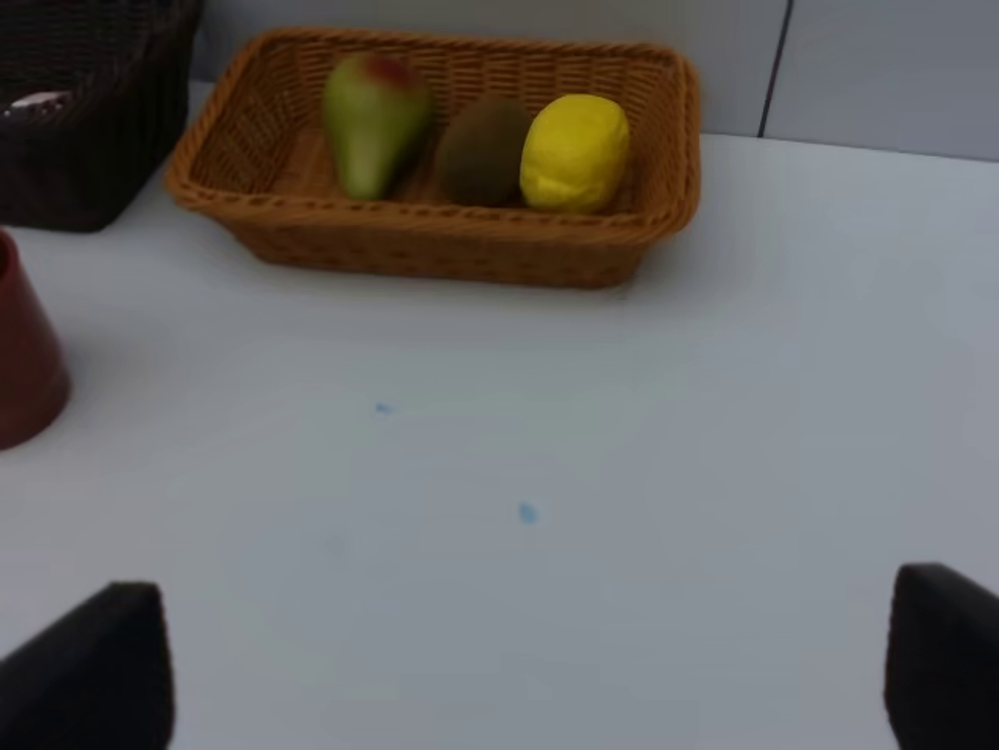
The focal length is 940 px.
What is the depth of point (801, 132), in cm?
65.7
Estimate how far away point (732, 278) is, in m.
0.569
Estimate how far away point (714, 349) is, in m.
0.529
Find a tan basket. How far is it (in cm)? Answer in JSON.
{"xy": [252, 164], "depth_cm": 59.8}
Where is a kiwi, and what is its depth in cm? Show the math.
Location: (476, 164)
Endpoints: (441, 143), (521, 159)
Size in pixels = √((521 − 441)² + (159 − 143)²) = 82 px
Real size ≈ 4.9 cm
Depth = focal length × real size / size in pixels = 940 × 4.9 / 82 = 56.2 cm
